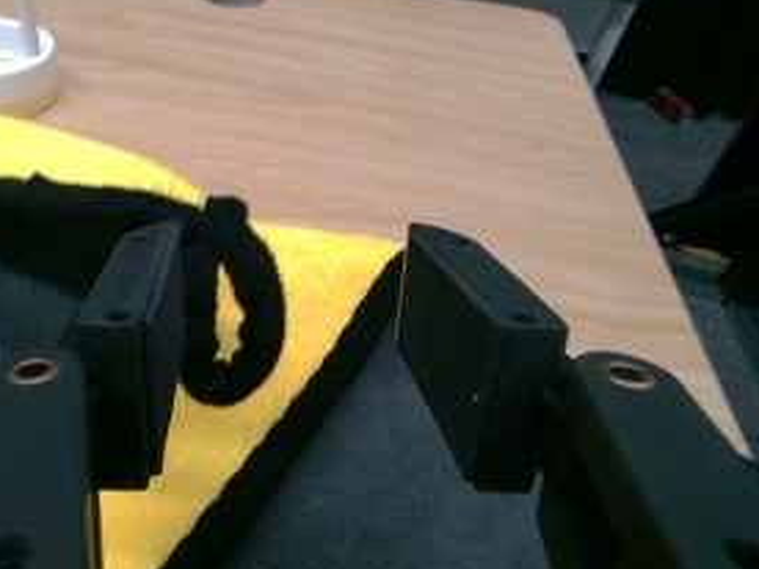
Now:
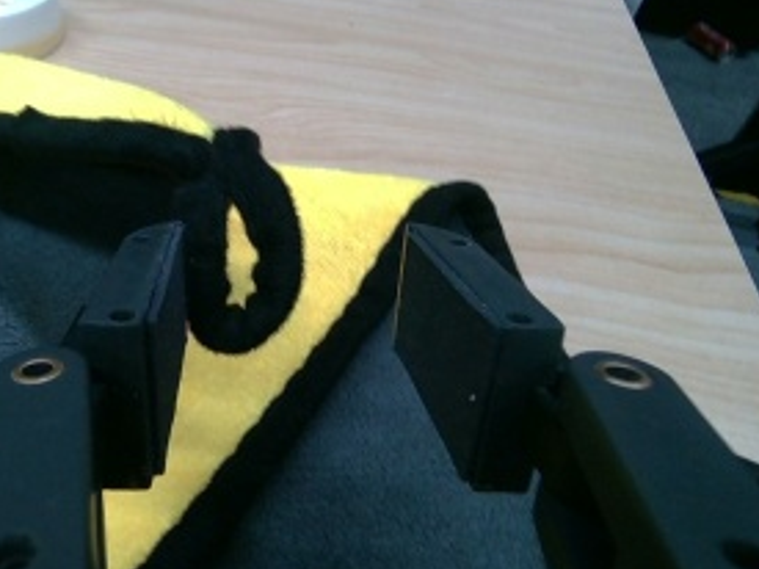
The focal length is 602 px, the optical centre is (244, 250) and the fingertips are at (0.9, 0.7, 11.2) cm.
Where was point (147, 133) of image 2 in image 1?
[145, 201]
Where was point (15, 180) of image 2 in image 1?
[15, 234]
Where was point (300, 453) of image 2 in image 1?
[279, 500]
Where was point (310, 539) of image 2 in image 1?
out of view
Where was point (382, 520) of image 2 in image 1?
[355, 565]
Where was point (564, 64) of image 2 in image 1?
[528, 132]
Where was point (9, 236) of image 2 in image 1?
[9, 288]
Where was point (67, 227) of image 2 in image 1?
[63, 280]
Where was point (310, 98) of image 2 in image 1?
[292, 158]
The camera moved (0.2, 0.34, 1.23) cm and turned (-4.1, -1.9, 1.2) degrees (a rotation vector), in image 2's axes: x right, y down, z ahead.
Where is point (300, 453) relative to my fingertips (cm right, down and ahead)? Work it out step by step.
In image 1: (279, 500)
Lens distortion: small
With the camera's turn undone = (279, 500) rotated by (4.1, 1.9, -1.2) degrees = (303, 450)
Shift in x = 303 - 300 = 3 px, too small to triangulate
Depth ~ 14.9 cm
Right of the camera = (x - centre x) * depth / focal length = (300 - 244) * 14.9 / 602 = 1.4 cm
Down from the camera = (y - centre y) * depth / focal length = (453 - 250) * 14.9 / 602 = 5.0 cm
Offset = (right, down, depth) - fingertips = (1.4, 5.0, 14.9) - (0.9, 0.7, 11.2) = (0.5, 4.3, 3.7) cm
If I closed now, would that point be between the fingertips? no
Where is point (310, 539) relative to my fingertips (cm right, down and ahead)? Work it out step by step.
In image 1: out of view, so can't triangulate
Depth ~ 13.3 cm
Right of the camera = (x - centre x) * depth / focal length = (310 - 244) * 13.3 / 602 = 1.5 cm
Down from the camera = (y - centre y) * depth / focal length = (539 - 250) * 13.3 / 602 = 6.4 cm
Offset = (right, down, depth) - fingertips = (1.5, 6.4, 13.3) - (0.9, 0.7, 11.2) = (0.6, 5.7, 2.1) cm
If I closed now, would that point be between the fingertips? no
